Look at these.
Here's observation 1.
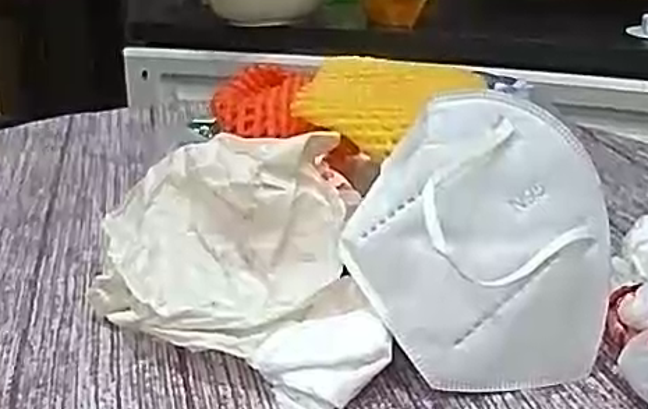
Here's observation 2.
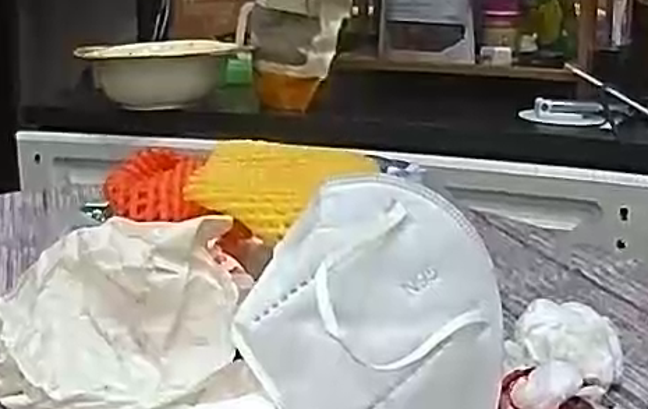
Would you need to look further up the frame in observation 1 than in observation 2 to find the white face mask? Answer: yes
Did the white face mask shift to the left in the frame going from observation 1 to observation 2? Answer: yes
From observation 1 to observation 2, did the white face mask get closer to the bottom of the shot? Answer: yes
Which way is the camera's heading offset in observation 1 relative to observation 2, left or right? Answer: left
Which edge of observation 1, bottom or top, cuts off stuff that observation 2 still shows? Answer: top
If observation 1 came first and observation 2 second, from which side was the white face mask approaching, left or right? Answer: right
